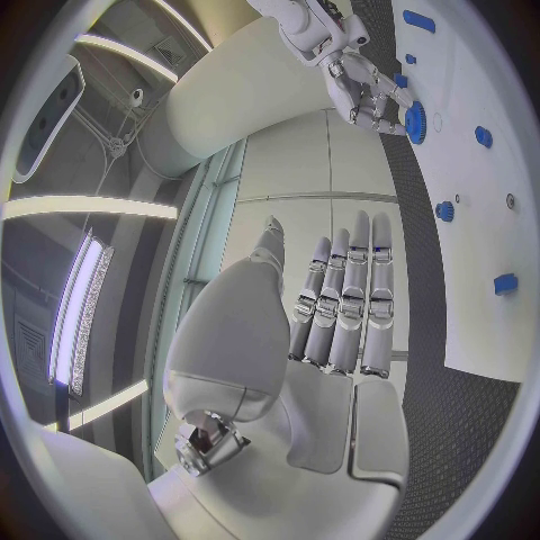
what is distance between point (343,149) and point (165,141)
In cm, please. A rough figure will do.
About 160 cm
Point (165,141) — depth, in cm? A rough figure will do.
About 105 cm
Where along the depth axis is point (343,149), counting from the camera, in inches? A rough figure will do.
About 39 in
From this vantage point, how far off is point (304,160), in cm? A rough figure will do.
About 109 cm
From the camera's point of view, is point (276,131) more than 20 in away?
Yes
